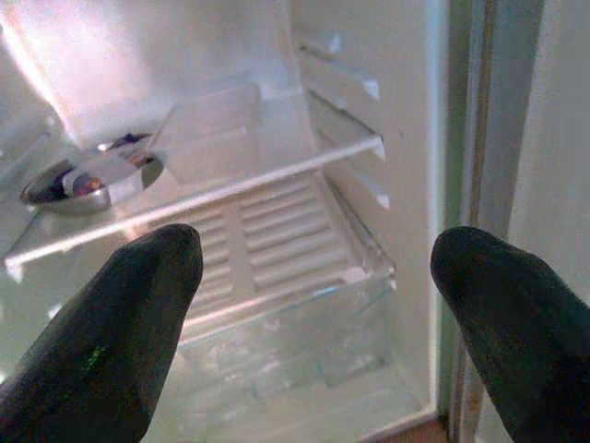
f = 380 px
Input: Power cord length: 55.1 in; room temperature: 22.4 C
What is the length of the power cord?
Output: 55.1 in
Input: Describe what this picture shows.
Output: Two dark gripper fingers reach toward the inside of an open, mostly empty refrigerator with a metal bowl of items on one of its shelves.
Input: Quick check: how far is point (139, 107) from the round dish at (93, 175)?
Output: About 215mm.
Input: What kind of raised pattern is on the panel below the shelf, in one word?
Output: Ridges
